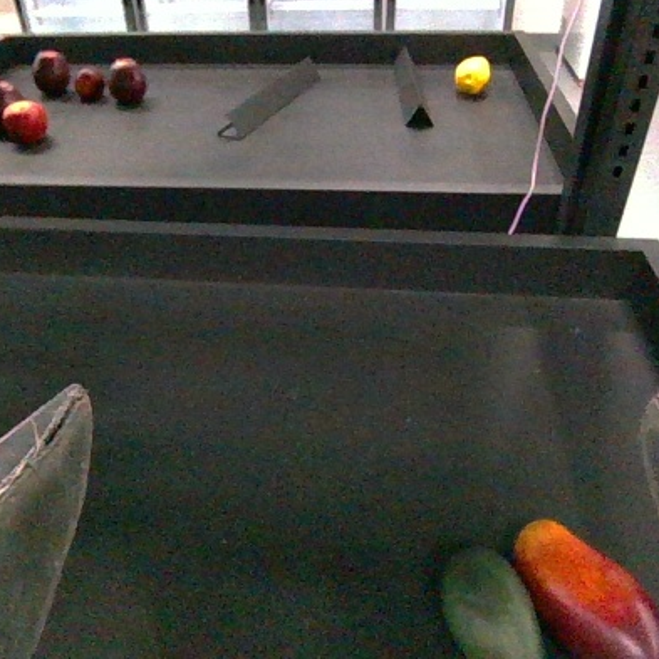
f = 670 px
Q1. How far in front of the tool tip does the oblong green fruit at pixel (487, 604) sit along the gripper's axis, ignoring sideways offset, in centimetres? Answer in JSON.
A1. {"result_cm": 19.6}

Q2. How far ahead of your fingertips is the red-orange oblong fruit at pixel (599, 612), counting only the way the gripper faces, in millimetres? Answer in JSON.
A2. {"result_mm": 189}

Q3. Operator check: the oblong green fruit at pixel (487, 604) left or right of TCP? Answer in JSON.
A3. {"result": "right"}

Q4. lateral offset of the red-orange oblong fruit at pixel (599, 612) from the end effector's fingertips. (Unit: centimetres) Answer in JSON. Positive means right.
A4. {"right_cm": 18.3}

